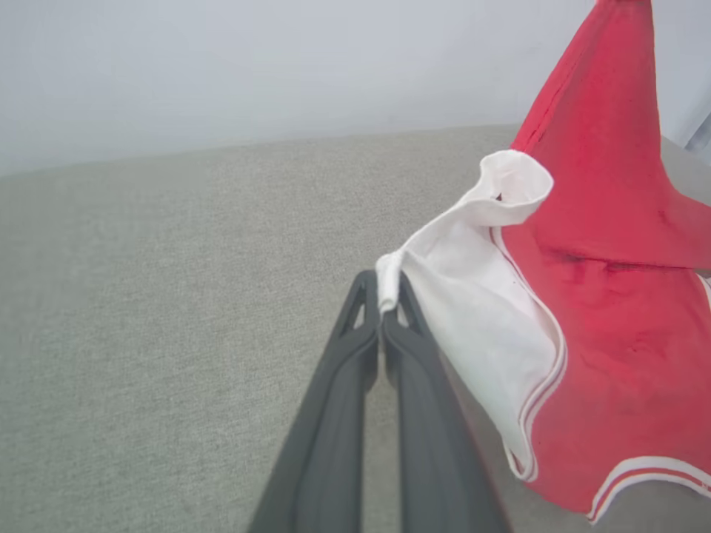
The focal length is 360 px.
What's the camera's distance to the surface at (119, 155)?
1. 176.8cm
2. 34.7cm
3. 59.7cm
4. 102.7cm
3
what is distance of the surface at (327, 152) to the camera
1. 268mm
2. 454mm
2
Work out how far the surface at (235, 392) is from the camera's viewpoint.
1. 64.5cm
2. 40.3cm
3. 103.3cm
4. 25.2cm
4
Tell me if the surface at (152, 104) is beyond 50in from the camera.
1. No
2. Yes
1
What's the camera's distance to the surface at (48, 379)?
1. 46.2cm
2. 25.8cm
2
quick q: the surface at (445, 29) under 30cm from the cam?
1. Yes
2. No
2
